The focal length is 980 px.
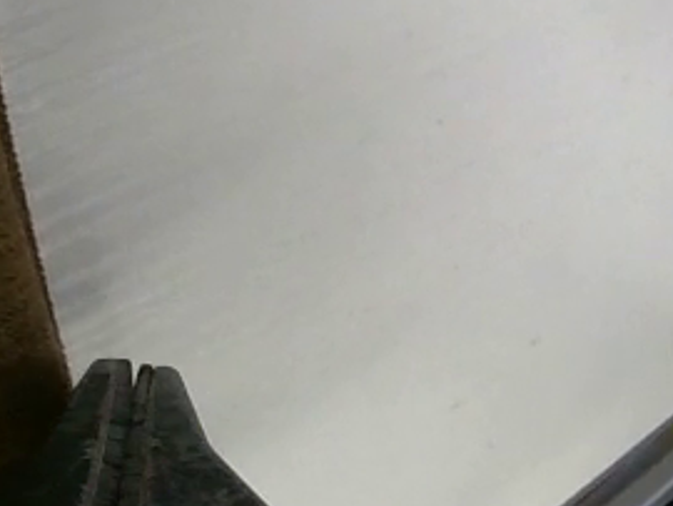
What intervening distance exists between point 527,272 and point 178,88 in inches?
4.92

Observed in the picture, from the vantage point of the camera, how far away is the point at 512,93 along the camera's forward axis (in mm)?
220

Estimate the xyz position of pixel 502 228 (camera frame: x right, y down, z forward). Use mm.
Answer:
(38, -6, 238)

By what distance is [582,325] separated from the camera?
28.4 centimetres

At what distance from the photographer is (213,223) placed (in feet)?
0.57

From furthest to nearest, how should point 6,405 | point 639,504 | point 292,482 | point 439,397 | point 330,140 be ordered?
point 639,504
point 439,397
point 292,482
point 330,140
point 6,405

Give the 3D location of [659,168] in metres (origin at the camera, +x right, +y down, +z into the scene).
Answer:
(0.085, -0.023, 0.280)

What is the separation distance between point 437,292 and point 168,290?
7.8 cm

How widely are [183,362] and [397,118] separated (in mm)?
64

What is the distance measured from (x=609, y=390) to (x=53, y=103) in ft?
0.72

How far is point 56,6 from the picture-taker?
0.448 feet

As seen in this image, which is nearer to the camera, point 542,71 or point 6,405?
point 6,405

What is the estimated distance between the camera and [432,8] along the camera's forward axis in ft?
0.63

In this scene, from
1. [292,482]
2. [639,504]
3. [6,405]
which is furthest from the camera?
[639,504]

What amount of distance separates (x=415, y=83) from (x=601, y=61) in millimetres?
64

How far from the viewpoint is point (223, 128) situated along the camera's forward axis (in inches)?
6.57

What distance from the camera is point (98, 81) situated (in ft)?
0.48

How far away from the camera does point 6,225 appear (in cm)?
13.4

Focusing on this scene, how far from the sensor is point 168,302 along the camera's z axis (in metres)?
0.17

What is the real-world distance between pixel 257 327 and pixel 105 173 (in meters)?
0.05

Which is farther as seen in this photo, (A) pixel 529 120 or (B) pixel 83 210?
(A) pixel 529 120

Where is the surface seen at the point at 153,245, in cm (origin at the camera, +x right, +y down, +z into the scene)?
(-3.2, -0.1, 16.5)

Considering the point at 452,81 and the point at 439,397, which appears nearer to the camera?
the point at 452,81
